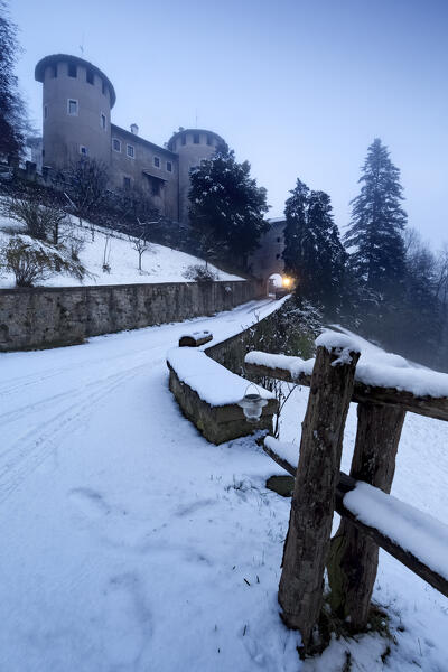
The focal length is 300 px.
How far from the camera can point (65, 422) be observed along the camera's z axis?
4.43m

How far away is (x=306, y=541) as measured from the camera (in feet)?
5.61

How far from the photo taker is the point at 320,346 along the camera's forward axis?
1617mm

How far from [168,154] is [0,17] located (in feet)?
66.5

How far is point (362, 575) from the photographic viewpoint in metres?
1.83

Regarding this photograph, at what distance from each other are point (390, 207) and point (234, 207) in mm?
15279

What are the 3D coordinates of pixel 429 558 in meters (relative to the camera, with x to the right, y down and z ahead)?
(0.83, 0.90, 1.19)

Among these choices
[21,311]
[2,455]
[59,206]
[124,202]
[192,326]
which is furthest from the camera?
[124,202]

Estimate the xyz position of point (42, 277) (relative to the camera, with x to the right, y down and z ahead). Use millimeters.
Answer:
(-6024, -1946, 9805)

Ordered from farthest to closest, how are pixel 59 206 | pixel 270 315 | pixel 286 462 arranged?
1. pixel 59 206
2. pixel 270 315
3. pixel 286 462

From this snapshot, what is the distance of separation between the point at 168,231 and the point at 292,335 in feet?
64.7

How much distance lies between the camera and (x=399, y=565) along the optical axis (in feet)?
9.00

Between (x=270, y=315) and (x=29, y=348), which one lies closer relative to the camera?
(x=29, y=348)

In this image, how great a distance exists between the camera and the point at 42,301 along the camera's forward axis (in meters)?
9.02

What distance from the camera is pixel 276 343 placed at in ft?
34.2

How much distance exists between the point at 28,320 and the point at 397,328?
33.1m

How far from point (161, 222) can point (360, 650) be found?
29601 mm

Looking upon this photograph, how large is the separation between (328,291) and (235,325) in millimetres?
14174

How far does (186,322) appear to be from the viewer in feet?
53.6

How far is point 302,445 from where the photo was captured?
1744 millimetres

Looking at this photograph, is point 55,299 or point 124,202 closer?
point 55,299

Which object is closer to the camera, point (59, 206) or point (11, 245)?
point (11, 245)

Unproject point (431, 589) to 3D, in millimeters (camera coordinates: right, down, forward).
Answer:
(1740, 2124, 2480)
